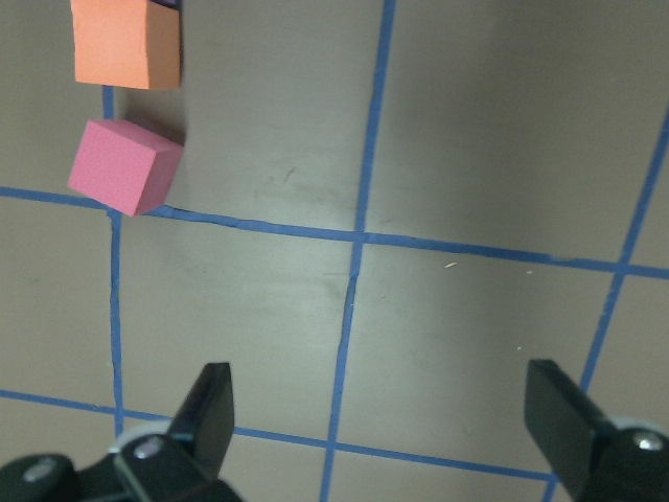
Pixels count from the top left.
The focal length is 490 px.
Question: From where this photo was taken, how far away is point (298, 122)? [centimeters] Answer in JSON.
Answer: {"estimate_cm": 42.5}

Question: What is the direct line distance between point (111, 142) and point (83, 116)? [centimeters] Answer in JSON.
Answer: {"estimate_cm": 7.2}

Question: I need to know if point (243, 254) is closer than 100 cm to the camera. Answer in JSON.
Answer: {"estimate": true}

